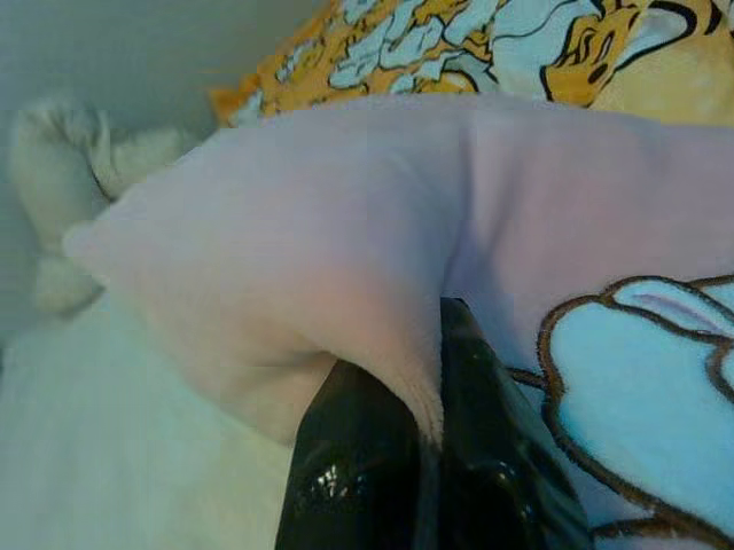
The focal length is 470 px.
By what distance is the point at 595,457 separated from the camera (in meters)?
0.08

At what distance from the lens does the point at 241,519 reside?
0.36 m

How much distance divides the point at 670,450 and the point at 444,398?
4.6cm

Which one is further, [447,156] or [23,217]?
[23,217]

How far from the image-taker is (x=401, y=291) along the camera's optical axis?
0.225 ft

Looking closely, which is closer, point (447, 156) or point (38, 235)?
point (447, 156)

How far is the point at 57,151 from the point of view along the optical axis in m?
0.91

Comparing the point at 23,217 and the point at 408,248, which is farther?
the point at 23,217

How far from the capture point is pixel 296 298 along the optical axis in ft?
0.24

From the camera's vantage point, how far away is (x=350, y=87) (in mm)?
721

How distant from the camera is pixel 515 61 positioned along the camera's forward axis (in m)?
0.47

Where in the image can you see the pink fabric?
[344, 228]

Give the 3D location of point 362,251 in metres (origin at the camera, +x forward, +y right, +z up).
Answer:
(0.073, -0.001, 0.004)

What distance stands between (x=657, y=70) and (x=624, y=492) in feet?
1.09

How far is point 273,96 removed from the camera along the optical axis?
0.95 meters

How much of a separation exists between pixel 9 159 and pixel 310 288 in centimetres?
110.1

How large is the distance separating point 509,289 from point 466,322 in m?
0.04

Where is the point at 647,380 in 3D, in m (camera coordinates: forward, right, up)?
(0.088, 0.052, -0.020)
